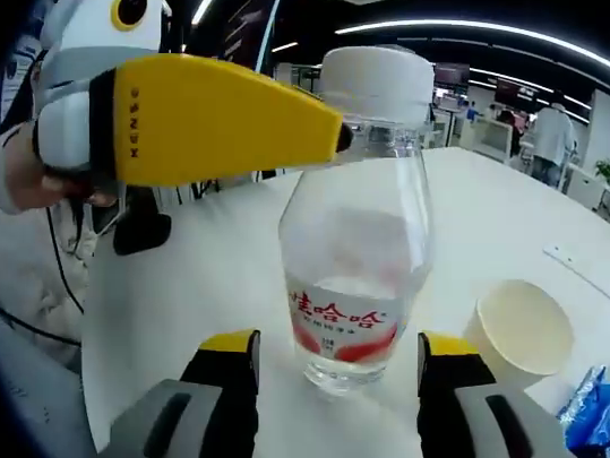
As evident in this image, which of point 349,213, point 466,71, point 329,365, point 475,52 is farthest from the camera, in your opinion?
point 475,52

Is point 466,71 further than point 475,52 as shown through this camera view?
No

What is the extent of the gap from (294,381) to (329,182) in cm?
14.1

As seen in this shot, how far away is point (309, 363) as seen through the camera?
0.362 ft

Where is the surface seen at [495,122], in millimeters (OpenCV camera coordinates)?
(1826, -1069, 1611)

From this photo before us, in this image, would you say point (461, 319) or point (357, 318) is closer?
point (357, 318)

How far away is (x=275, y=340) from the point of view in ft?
0.555

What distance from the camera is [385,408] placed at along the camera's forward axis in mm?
116

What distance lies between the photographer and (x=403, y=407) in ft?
0.376

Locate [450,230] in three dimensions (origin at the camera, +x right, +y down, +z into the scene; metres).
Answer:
(0.203, 0.002, 0.289)

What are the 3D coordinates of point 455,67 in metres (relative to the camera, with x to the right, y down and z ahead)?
(1.898, -2.173, 2.130)

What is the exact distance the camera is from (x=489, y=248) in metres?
0.250

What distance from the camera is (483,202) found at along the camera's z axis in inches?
14.38

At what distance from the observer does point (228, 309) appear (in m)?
0.195

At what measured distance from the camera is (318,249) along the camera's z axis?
2.77 inches

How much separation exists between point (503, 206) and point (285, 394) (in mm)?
491

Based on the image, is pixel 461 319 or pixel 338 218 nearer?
pixel 338 218

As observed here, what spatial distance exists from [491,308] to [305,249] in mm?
109

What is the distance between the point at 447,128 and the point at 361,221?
370.4 cm

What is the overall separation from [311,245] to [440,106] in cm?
365.3

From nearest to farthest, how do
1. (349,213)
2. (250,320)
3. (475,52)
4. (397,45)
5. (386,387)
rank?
(349,213), (386,387), (250,320), (475,52), (397,45)

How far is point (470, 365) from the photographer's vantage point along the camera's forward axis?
6.2 cm

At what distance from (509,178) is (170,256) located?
0.861 meters
